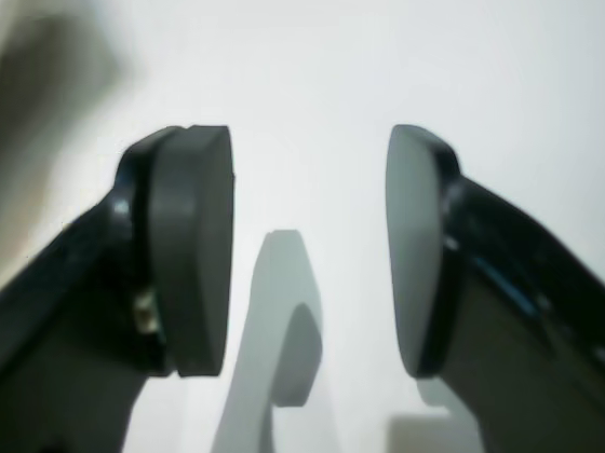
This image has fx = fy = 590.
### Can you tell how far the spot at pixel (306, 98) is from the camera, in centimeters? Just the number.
18.8

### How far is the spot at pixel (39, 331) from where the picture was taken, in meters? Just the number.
0.068

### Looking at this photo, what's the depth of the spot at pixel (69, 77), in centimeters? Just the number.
19.5

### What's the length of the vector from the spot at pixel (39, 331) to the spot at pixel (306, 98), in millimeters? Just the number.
135

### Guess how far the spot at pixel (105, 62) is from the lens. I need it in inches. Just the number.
7.6

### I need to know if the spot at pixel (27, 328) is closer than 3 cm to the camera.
no

